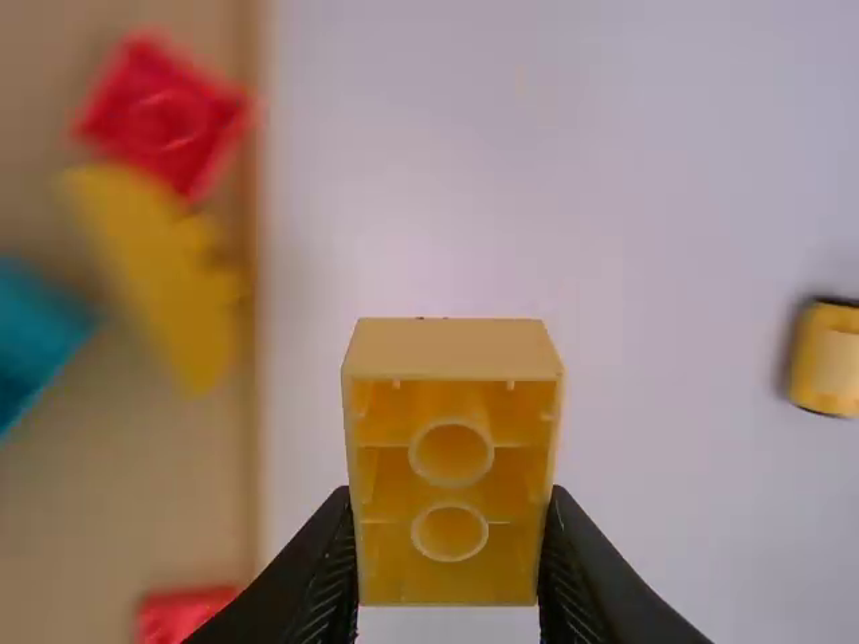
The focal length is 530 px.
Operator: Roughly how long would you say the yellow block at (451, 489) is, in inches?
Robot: 1.9 in or so.
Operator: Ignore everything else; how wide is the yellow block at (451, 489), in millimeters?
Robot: Somewhere near 32 mm.
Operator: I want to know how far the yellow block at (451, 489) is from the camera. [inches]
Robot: Close to 3.3 in.
